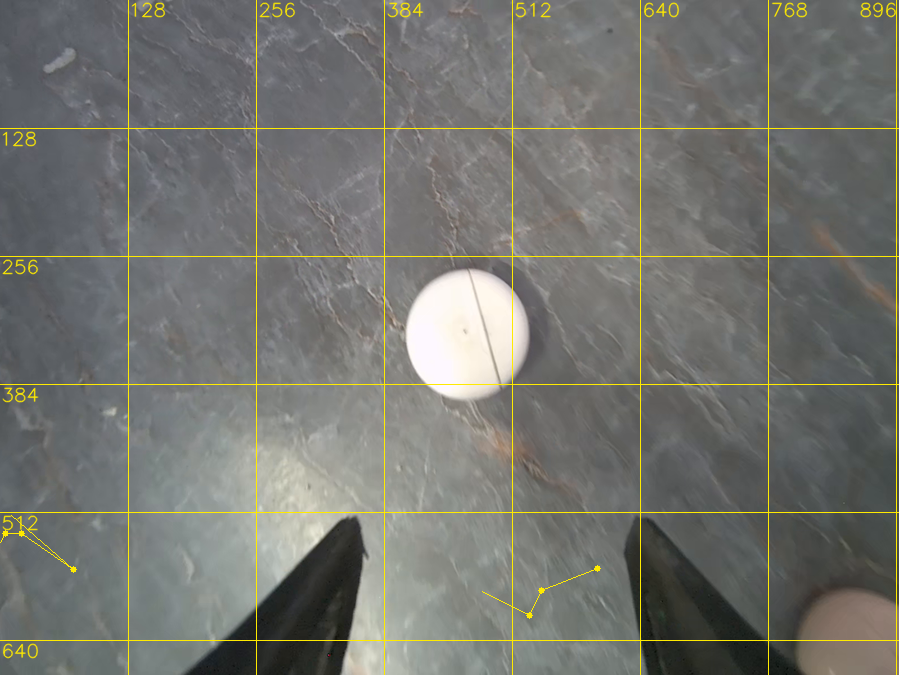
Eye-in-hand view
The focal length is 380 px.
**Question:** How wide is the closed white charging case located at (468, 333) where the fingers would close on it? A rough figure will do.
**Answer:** 5cm, roughly.

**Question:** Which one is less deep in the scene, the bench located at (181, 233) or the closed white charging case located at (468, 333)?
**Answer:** The closed white charging case.

